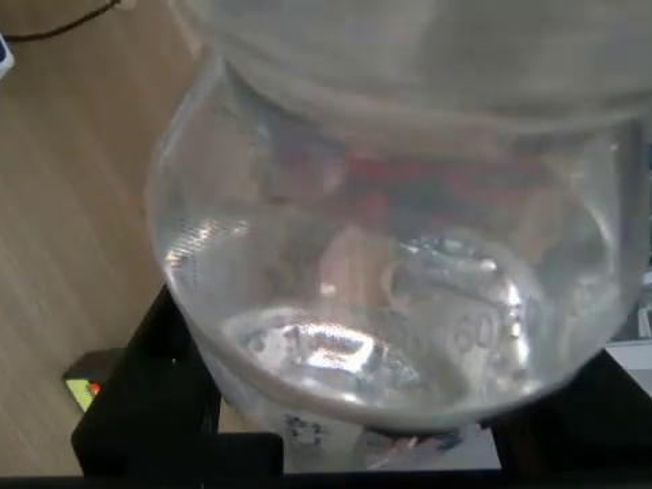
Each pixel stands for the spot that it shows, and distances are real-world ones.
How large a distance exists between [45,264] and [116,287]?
0.235 ft

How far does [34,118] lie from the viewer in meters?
0.387

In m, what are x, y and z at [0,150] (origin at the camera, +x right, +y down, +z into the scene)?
(-0.277, -0.081, 0.358)

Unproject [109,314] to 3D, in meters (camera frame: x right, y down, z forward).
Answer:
(-0.213, 0.069, 0.421)

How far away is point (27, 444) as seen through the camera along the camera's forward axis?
13.48 inches

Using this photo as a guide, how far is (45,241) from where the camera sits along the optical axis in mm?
380

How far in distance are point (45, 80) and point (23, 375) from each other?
0.270 m

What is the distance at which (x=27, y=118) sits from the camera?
38.1 centimetres

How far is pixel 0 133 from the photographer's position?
1.178 feet

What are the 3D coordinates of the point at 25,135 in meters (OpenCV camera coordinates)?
(-0.269, -0.098, 0.377)

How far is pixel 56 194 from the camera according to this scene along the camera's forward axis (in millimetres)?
395

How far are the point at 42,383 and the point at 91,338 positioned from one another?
0.056 meters

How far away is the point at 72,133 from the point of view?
41.9 centimetres

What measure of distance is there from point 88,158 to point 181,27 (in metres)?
0.255

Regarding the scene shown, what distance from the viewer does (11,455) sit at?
1.088 feet

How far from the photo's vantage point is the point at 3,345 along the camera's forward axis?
0.339 metres
